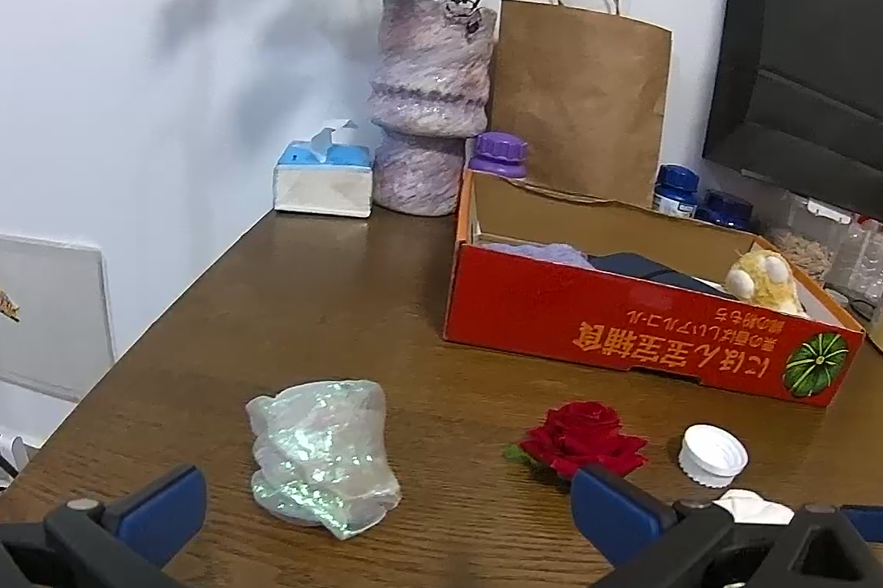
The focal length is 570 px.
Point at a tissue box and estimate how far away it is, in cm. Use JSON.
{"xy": [318, 178], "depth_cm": 56.9}
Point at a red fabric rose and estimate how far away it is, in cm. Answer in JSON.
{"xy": [578, 434], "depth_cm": 25.7}
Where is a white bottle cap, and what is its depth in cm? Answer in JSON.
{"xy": [710, 454], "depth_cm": 27.2}
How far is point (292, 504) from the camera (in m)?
0.212
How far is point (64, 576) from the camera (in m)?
0.081
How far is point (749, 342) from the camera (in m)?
0.342
